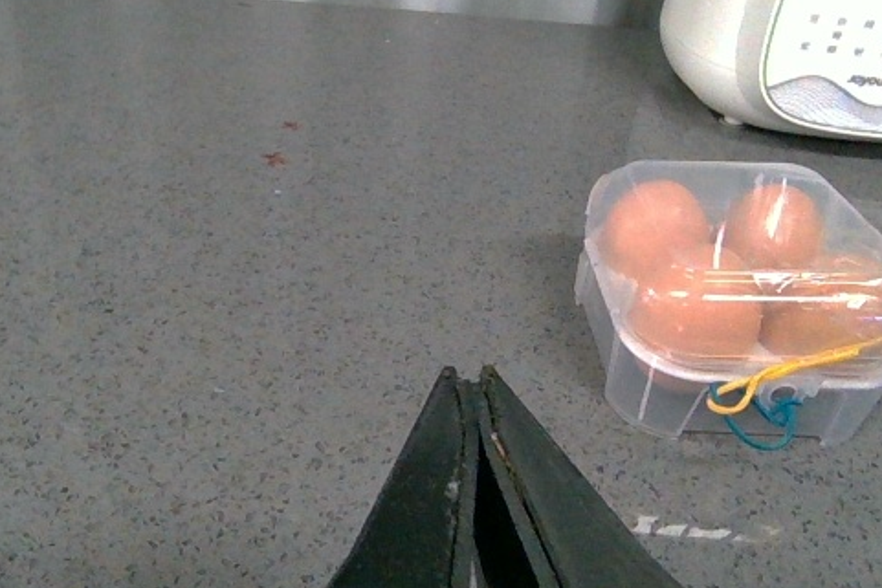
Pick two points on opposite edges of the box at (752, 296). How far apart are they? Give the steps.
Physical span ≈ 10.7 cm
Edge pixels: (749, 440), (755, 163)
Span in pixels = √((755 − 749)² + (440 − 163)²) = 277 px
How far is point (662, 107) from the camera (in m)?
0.527
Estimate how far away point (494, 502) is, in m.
0.077
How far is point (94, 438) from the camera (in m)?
0.240
